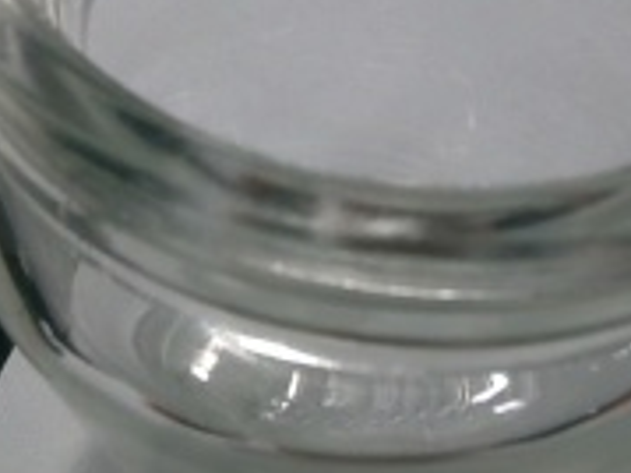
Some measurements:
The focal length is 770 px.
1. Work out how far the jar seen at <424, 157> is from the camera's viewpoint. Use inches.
Approx. 6.5in.
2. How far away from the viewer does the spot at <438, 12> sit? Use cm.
Approx. 18.8cm.
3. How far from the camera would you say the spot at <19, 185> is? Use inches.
Approx. 3.1in.
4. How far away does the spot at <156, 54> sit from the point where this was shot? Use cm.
Approx. 17.7cm.
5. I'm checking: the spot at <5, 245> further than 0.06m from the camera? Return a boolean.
True
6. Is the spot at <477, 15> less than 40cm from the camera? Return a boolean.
True
